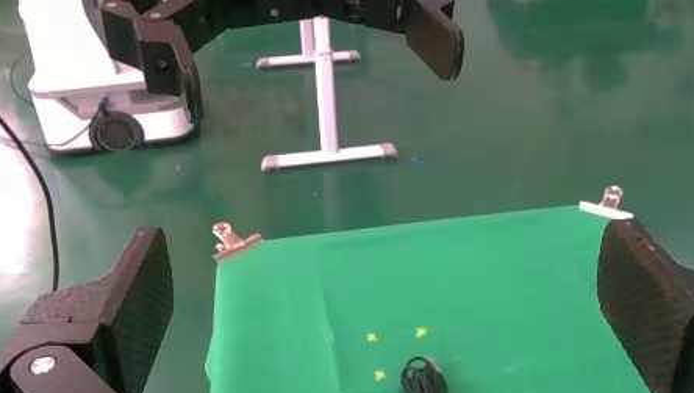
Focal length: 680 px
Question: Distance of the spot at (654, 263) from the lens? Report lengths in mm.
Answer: 127 mm from the camera.

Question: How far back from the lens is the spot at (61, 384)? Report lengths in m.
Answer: The camera is 0.095 m from the spot at (61, 384).

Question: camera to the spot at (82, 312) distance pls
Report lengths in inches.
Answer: Approximately 4.4 in.

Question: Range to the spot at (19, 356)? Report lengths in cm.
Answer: Its depth is about 10.3 cm.

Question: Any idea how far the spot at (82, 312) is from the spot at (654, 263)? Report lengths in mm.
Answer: Just about 103 mm.

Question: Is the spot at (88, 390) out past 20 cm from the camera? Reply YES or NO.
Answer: NO

